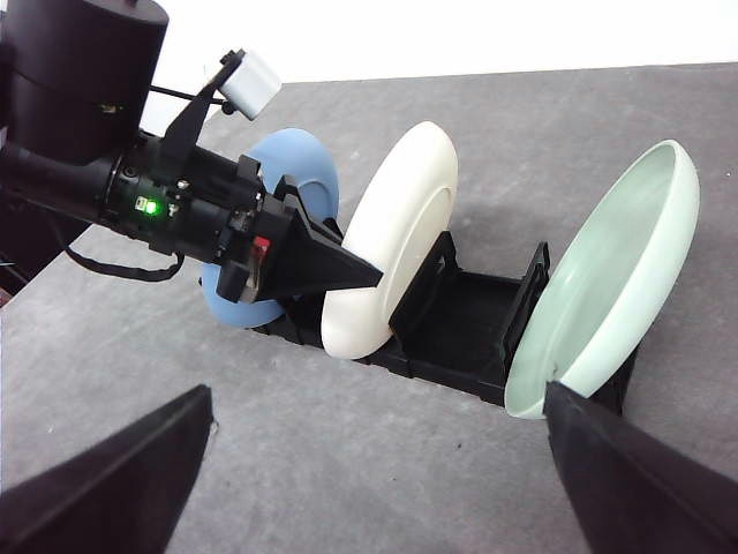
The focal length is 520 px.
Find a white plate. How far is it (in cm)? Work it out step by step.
Pixel: (404, 212)
Opposite edges: (330, 354), (446, 134)
Apparent size = √((446 − 330)² + (354 − 134)²) = 249 px
True size ≈ 18.7 cm
Depth = focal length × true size ÷ apparent size = 520 × 18.7 ÷ 249 = 39.1 cm
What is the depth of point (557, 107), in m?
0.644
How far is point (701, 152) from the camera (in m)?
0.511
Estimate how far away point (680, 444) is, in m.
0.348
